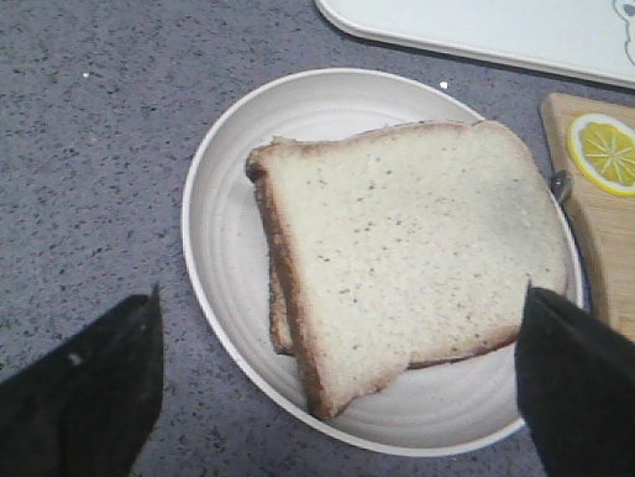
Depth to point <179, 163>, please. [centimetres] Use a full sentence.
Point <179, 163> is at a depth of 30.3 cm.
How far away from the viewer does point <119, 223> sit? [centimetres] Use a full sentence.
The camera is separated from point <119, 223> by 28.1 cm.
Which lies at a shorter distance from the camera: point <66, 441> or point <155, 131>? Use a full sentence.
Between point <155, 131> and point <66, 441>, the nearer to the camera turns out to be point <66, 441>.
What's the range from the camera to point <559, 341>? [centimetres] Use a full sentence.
The estimated depth of point <559, 341> from the camera is 9.3 cm.
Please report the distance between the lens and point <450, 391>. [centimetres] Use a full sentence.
The distance from the camera to point <450, 391> comes out to 28.5 cm.
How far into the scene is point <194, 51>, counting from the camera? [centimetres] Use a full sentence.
In this image, the depth of point <194, 51> is roughly 33.7 cm.
